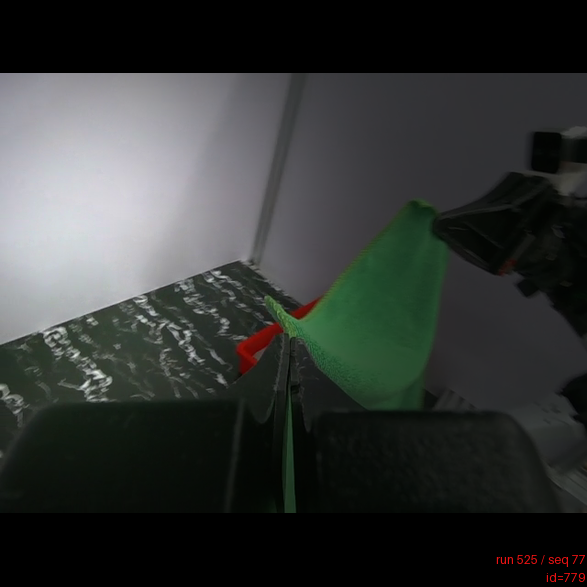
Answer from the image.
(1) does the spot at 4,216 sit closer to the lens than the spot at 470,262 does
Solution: nope
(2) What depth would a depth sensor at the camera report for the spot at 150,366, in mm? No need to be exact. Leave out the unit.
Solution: 778
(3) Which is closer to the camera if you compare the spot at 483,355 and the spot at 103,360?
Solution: spot at 103,360
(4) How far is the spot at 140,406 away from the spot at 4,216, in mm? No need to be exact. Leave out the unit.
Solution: 760
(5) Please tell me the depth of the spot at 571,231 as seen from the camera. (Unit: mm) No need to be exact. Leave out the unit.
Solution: 376
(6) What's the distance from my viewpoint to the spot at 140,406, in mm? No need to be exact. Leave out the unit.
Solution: 35
